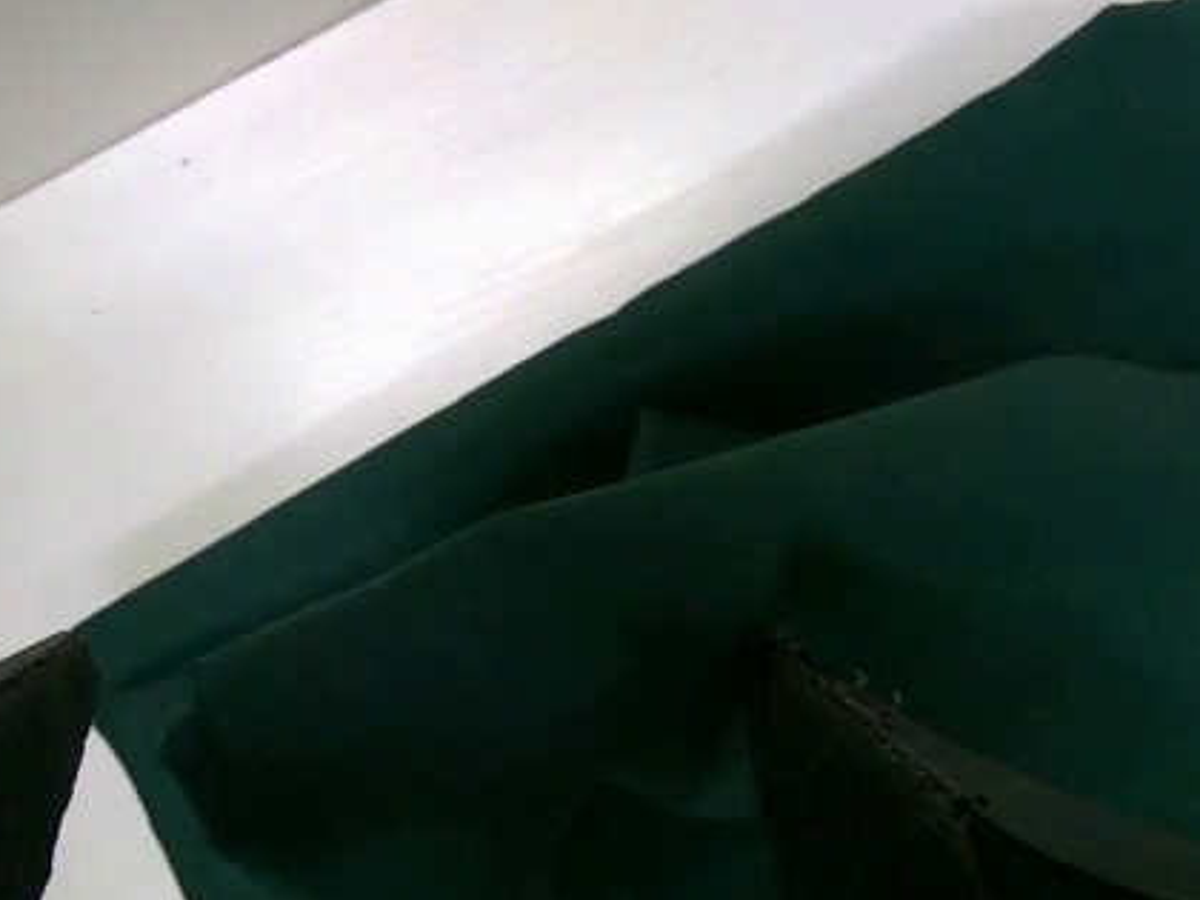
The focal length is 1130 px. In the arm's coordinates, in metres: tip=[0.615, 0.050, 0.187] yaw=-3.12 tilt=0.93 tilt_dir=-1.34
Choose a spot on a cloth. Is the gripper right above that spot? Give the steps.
Cloth: pixel (395, 855)
Where the gripper would land: (445, 646)
Offset right in the picture ≈ -0.006 m
Offset up in the picture ≈ -0.030 m
Picture right, in the arm's axes = (cos(yaw), sin(yaw)) = (cos(-3.12), sin(-3.12)) = (-1.000, -0.022)
Picture up, in the arm's axes = (-sin(yaw), cos(yaw)) = (0.022, -1.000)
Move = offset right * picture right + offset up * picture up = -0.006 * (-1.000, -0.022) + (-0.030) * (0.022, -1.000) = (0.005, 0.030) m
New position = tip + move = (0.615, 0.050) + (0.005, 0.030) = (0.620, 0.080) m
Distance to move = sqrt(0.005^2 + 0.030^2) = 0.030 m
Lined up (within 0.02 m)? 0.030 >= 0.02, so no
